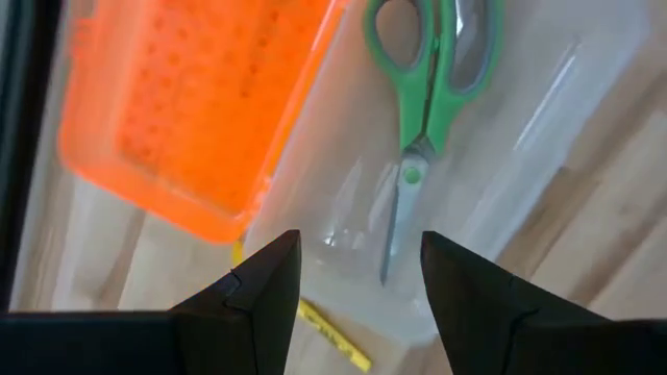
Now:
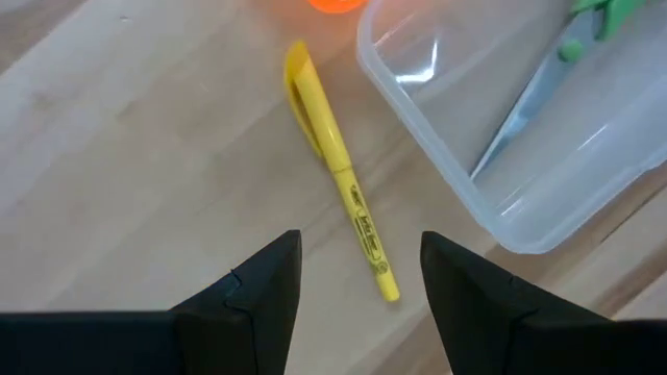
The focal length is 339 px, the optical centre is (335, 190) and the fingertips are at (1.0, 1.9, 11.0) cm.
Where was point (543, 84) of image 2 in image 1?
[406, 206]
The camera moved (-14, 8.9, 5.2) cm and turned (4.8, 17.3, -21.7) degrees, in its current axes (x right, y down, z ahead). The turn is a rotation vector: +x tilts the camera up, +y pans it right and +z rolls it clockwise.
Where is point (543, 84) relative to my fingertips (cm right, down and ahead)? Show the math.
Same point in image 1: (406, 206)
Lens distortion: small
With the camera's turn undone = (406, 206) rotated by (-4.8, -17.3, 21.7) degrees = (289, 240)
Disparity in x = 289 - 543 = -254 px
Pixels from centre = 289 - 335 = -46 px
Depth = (focal length × move right - pixels from centre × move ahead) / disparity = (339 × (-14) - (-46) × 5.2) / (-254) = (-4746 - (-239.2)) / (-254) = -4506.8 / (-254) = 17.7 cm
Right of the camera ≈ 11.0 cm
Down from the camera ≈ -5.6 cm
From the fingertips = (right, down, depth) - fingertips = (11.0, -5.6, 17.7) - (1.0, 1.9, 11.0) = (10.0, -7.5, 6.7) cm
Would closing now pinch that exact spot? no
